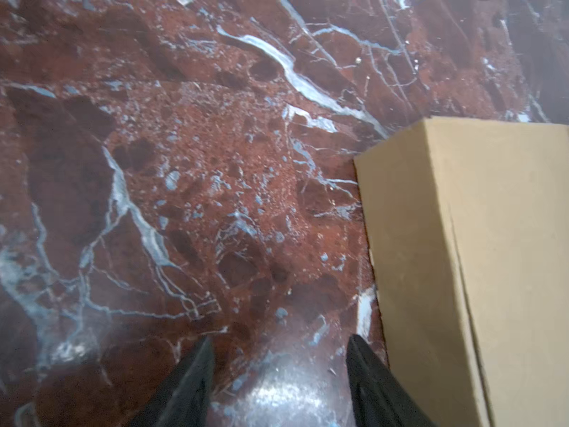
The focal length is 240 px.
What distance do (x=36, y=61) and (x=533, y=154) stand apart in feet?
0.820

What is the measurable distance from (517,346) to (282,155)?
0.143 meters

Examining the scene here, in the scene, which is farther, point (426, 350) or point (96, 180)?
point (426, 350)

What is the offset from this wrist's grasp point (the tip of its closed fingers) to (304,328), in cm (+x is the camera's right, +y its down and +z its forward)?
(1.3, 0.8, 3.6)

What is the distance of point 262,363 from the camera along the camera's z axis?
0.391ft

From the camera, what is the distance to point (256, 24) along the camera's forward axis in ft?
0.464

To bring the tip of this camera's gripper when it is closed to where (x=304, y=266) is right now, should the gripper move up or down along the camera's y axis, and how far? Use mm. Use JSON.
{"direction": "up", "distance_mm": 23}

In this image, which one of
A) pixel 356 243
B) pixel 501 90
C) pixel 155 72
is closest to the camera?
pixel 155 72

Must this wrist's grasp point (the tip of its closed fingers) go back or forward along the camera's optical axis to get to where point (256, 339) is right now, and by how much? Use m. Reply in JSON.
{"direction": "forward", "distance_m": 0.025}

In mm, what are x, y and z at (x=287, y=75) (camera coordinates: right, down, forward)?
(2, -78, 146)

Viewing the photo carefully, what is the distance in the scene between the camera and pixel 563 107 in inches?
11.42

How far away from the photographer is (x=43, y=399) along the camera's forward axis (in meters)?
0.087

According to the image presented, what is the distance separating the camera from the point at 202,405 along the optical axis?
84mm

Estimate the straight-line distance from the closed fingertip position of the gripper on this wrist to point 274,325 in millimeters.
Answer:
30

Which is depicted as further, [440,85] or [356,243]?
[440,85]

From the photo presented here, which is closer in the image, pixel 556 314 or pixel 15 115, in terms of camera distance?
pixel 15 115

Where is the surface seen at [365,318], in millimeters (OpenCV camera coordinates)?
(49, 59, 146)

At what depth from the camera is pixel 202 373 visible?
0.084m

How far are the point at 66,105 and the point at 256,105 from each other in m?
0.086

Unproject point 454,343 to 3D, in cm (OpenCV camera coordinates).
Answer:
(7.7, 5.5, 11.0)

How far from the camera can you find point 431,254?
0.116 meters

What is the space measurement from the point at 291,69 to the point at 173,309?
0.459ft

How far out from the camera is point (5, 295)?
0.087 m

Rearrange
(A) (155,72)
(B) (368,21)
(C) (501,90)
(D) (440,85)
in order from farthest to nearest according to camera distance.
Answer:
1. (C) (501,90)
2. (D) (440,85)
3. (B) (368,21)
4. (A) (155,72)

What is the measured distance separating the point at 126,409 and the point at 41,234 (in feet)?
0.241

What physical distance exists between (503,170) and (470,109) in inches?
4.77

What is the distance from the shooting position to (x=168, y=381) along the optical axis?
70mm
